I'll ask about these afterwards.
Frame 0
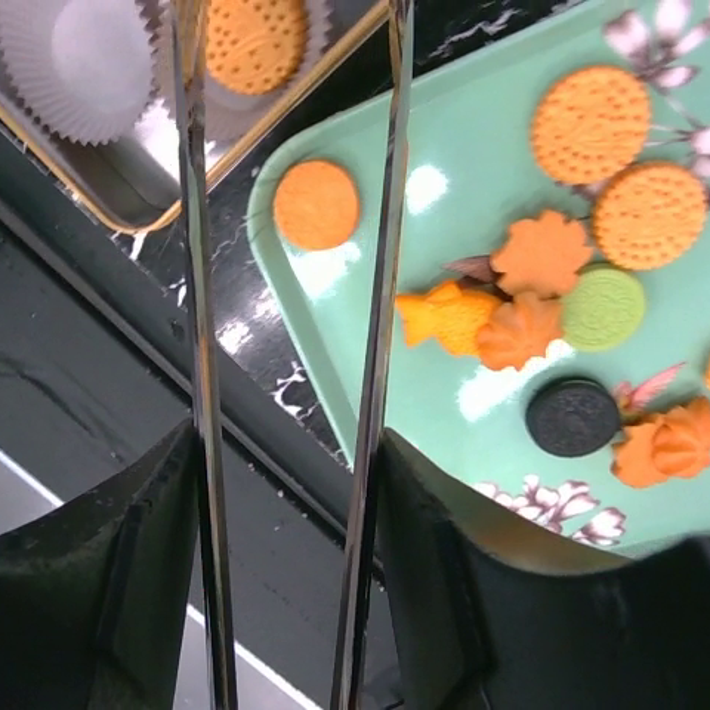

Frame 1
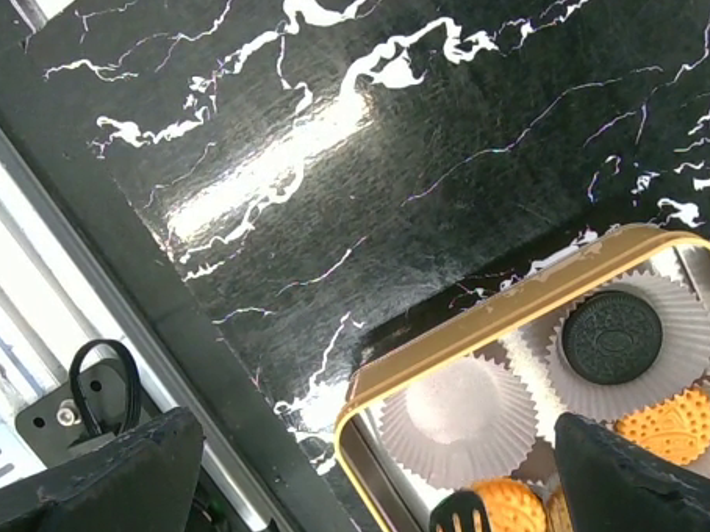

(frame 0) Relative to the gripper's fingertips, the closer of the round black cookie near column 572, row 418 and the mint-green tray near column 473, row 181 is the mint-green tray.
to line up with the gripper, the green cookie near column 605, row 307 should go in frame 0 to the left.
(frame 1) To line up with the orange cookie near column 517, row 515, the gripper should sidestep right.
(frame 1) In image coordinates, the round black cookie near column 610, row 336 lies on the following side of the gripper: right.
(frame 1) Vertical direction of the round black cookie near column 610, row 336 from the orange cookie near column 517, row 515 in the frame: up
